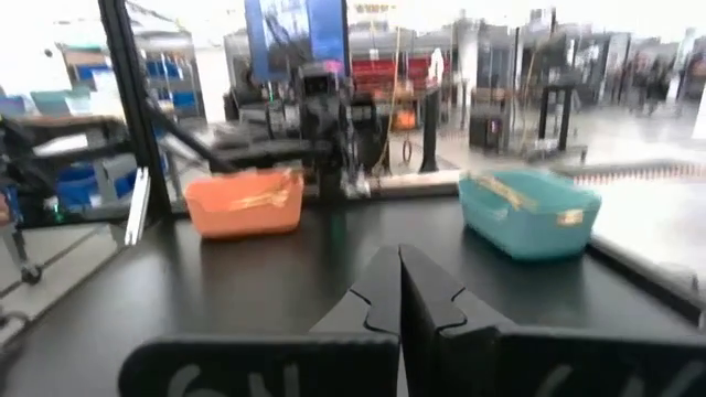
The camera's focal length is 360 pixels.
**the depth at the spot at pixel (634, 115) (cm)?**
484.6 cm

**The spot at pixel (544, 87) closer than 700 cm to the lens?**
Yes

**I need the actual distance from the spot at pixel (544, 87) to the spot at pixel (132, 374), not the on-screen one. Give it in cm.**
555.7 cm

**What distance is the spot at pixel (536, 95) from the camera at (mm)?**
4804 mm

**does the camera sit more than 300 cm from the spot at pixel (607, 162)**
Yes

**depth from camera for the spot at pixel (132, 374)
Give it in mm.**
36 mm

